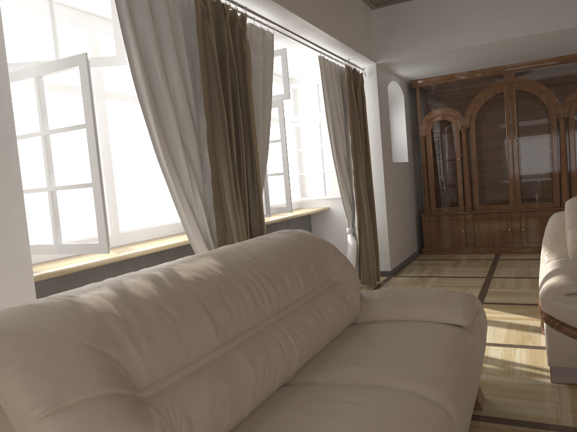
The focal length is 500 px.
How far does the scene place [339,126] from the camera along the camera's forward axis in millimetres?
4637

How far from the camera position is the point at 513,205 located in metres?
6.17

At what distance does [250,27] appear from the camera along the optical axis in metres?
3.28

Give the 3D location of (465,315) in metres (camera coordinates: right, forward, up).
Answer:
(0.77, 2.18, -0.44)

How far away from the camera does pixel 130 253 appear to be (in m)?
2.90

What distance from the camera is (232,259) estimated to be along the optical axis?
6.05 feet

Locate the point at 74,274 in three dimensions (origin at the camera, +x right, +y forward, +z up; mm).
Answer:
(-1214, 2829, -330)

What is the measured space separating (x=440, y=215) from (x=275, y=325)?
521 cm

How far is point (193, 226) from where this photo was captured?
2.66 metres

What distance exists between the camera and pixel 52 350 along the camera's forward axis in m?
1.08

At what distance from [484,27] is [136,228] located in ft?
12.3

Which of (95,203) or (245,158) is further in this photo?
(245,158)

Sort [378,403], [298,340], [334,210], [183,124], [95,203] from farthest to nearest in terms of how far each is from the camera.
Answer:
[334,210] → [183,124] → [95,203] → [298,340] → [378,403]

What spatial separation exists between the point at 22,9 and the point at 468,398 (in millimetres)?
2912

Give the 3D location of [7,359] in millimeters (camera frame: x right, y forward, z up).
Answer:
(-584, 1039, -299)

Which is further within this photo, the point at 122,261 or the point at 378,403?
the point at 122,261

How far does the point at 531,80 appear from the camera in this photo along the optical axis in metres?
5.95

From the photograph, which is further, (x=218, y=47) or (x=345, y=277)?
(x=218, y=47)

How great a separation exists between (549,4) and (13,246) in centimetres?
476

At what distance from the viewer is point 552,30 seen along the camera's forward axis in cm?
456

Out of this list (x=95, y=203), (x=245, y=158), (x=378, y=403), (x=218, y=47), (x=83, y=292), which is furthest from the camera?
(x=245, y=158)

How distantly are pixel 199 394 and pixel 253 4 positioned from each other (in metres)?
2.69

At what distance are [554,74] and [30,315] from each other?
6262 mm
